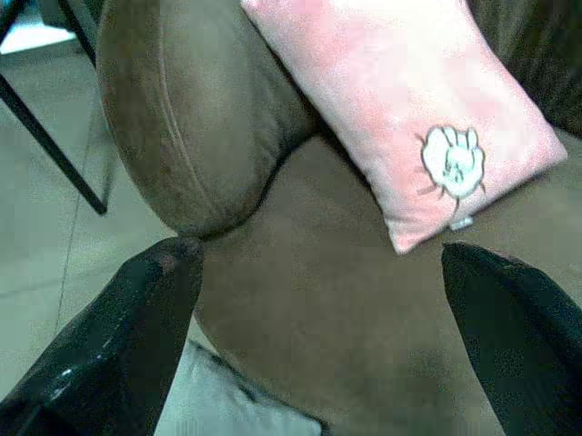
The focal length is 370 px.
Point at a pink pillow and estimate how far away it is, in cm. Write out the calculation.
Location: (443, 132)
Edge pixels: (330, 125), (479, 32)
Size in pixels = √((479 − 330)² + (125 − 32)²) = 176 px
Actual size ≈ 22.3 cm
Distance from the camera = focal length × actual size / size in pixels = 370 × 22.3 / 176 = 46.9 cm
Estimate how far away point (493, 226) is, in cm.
46.9
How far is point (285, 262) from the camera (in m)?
0.47
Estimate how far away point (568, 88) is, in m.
0.58
